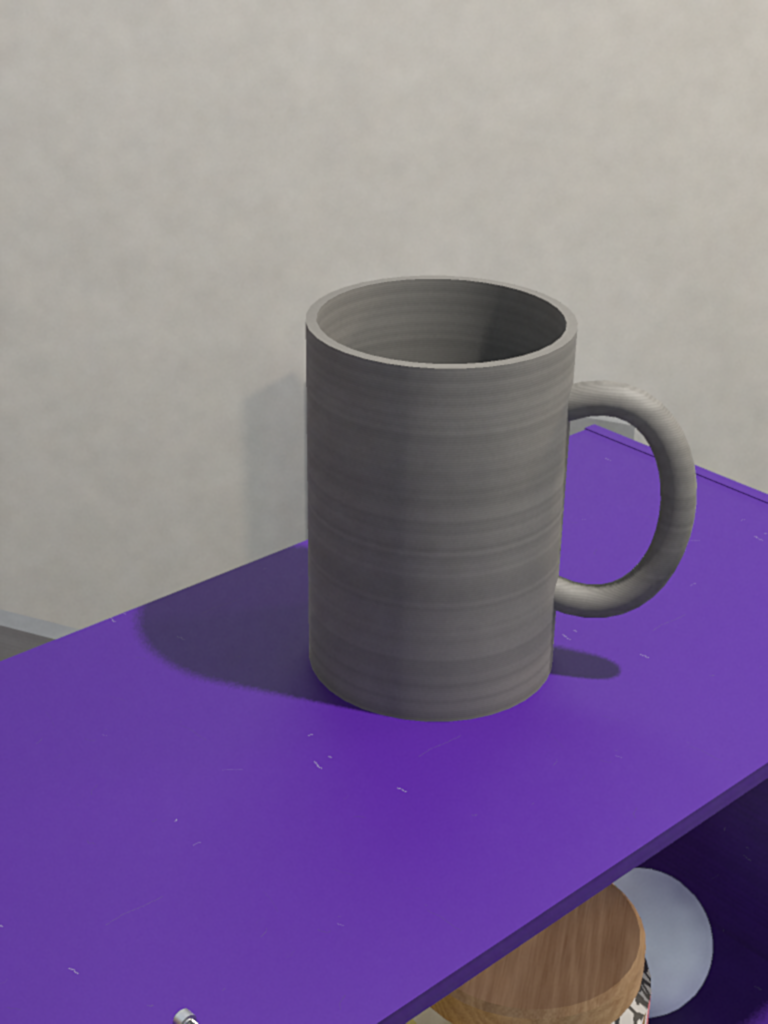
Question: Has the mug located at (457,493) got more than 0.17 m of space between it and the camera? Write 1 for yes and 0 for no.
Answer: 1

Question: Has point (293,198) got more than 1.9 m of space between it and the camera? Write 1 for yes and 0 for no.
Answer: 1

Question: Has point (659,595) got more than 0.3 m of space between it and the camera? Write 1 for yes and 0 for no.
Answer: 1

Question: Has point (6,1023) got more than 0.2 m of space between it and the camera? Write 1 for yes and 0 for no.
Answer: 1

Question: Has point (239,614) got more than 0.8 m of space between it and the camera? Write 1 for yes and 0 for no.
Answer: 0

